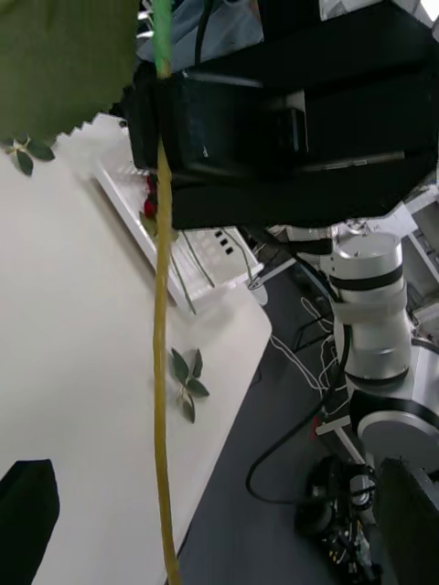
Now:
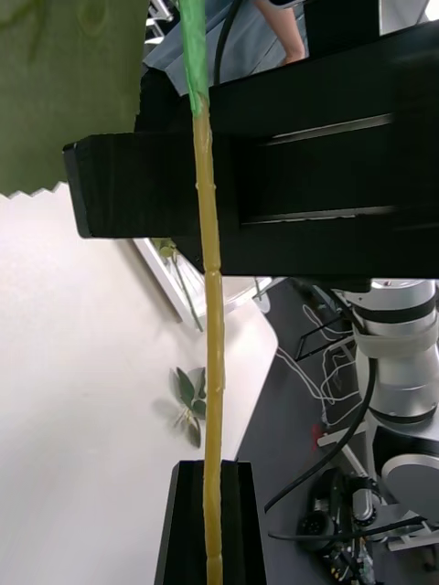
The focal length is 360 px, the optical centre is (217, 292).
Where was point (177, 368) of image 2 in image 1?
[172, 349]
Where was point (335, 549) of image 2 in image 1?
[332, 533]
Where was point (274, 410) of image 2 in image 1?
[273, 400]
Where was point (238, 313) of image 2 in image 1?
[231, 298]
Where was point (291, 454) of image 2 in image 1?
[289, 443]
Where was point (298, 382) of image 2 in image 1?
[296, 373]
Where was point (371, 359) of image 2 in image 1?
[346, 326]
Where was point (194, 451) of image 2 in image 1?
[188, 425]
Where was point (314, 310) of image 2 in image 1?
[312, 302]
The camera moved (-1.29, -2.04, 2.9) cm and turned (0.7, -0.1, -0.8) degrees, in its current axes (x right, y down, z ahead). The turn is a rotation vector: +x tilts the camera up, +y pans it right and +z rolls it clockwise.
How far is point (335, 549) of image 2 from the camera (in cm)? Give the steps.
Same point in image 1: (332, 533)
Lens distortion: too large to triangulate
Depth ≈ 180.5 cm
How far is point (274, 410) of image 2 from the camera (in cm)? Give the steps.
Same point in image 1: (273, 400)
Lens distortion: small
Corrected for the turn = (273, 400) rotated by (-0.7, 0.1, 0.8) degrees = (272, 406)
Shift in y = 406 - 410 = -4 px, too small to triangulate
Depth ≈ 239.7 cm
